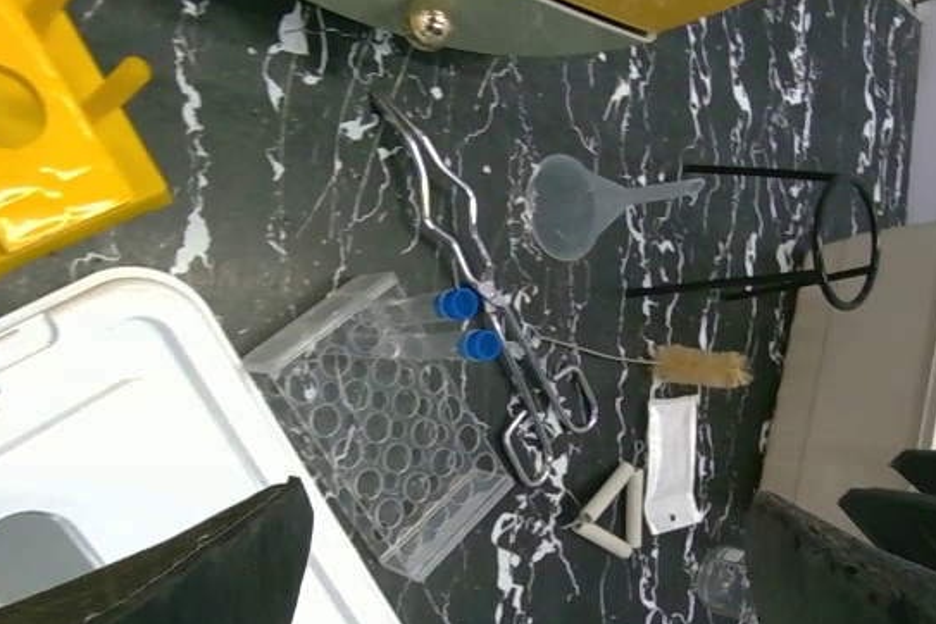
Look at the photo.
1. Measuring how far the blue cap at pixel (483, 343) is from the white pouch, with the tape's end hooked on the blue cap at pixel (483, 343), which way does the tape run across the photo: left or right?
Right
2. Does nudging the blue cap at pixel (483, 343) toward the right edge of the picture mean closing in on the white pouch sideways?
Yes
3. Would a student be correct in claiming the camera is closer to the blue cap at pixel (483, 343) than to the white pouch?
Yes
